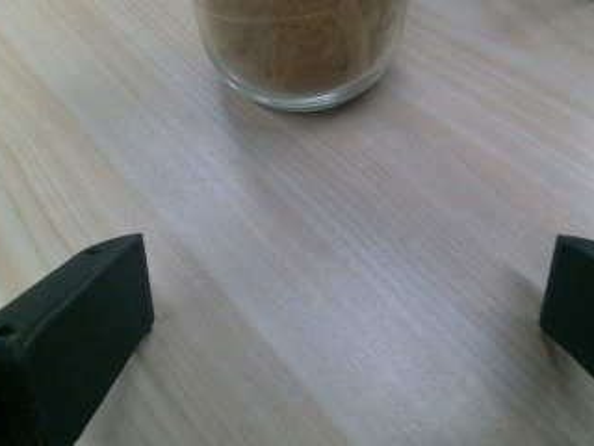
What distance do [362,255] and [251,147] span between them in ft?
0.130

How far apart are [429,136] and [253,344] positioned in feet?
0.219

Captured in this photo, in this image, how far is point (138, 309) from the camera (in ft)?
0.229

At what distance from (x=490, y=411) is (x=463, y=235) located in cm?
3.6

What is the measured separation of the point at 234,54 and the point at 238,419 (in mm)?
76

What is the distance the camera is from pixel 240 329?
0.082m

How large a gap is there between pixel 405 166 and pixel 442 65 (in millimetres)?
37

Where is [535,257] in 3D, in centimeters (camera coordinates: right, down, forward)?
(5.3, 0.8, 8.7)

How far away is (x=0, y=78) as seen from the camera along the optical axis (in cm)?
11.6

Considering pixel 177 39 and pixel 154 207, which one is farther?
pixel 177 39

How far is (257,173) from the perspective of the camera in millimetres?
99

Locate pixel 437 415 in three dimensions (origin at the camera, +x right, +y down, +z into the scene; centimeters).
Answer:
(2.6, 3.6, 7.3)

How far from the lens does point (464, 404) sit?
7.4cm

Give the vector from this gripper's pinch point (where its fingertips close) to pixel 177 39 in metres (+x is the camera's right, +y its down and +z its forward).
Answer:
(-0.048, -0.061, 0.010)

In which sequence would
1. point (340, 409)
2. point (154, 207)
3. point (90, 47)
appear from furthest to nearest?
point (90, 47), point (154, 207), point (340, 409)

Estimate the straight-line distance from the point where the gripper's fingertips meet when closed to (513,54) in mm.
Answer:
75

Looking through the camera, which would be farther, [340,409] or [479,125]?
[479,125]

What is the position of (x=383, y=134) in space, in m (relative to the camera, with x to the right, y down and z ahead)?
(0.022, -0.023, 0.103)

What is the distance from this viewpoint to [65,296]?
5.3 cm

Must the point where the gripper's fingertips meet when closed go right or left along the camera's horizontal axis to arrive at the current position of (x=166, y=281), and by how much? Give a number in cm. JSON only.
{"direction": "left", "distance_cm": 4.0}

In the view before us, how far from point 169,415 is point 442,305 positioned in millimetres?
57

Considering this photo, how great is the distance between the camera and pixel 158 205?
0.096 meters

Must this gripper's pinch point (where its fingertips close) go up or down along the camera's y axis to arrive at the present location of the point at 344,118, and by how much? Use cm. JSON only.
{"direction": "up", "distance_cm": 3.4}

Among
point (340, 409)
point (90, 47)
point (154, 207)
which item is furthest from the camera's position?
point (90, 47)

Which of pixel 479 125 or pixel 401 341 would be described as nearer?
pixel 401 341

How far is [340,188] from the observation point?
0.316 feet

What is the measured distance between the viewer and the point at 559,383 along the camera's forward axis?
0.075 m
